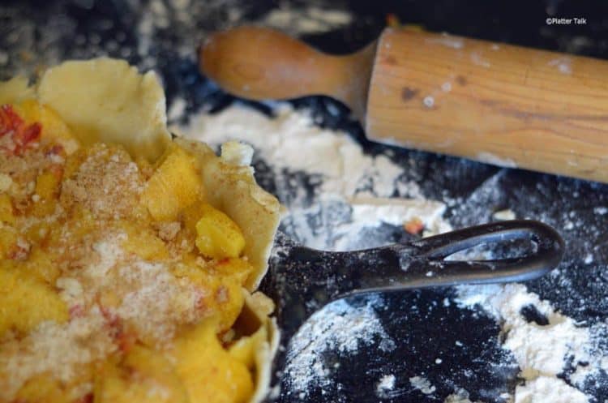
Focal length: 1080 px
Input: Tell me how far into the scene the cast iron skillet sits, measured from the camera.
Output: 45 centimeters.
